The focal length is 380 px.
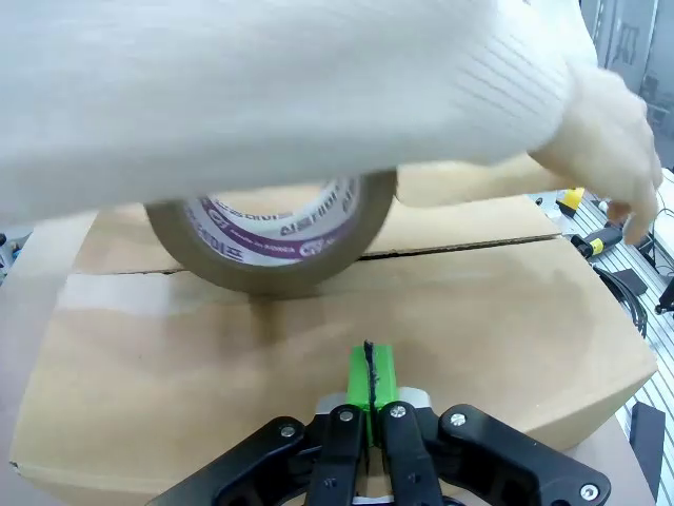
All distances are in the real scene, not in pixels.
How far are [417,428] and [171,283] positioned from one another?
0.161m

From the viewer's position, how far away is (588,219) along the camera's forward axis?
74.4 cm

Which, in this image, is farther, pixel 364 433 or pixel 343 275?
pixel 343 275

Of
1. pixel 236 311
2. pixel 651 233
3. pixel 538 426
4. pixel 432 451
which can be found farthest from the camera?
pixel 651 233

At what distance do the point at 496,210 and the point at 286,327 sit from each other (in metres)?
0.185

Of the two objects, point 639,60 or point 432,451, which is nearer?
point 432,451

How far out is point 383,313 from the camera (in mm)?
195

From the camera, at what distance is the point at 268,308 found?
0.633ft

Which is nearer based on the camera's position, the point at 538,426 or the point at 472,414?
the point at 472,414

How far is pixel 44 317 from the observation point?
28.5 centimetres

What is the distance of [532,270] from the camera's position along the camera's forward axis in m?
0.228

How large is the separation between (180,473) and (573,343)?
0.682 ft

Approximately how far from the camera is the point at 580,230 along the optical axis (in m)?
0.706

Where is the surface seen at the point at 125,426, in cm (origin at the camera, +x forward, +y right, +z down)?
(13.5, -9.3, 6.7)

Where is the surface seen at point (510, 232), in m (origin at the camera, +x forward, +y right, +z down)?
(0.254, 0.120, -0.027)

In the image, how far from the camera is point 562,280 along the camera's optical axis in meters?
0.222

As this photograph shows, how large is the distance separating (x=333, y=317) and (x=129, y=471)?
12.1 centimetres

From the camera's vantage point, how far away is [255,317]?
7.40 inches

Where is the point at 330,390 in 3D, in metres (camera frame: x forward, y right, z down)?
(0.161, -0.006, 0.053)

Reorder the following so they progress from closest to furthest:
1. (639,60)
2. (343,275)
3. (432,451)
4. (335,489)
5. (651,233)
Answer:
(335,489) → (432,451) → (343,275) → (651,233) → (639,60)

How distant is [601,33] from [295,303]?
11.847ft

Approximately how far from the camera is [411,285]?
21.1cm
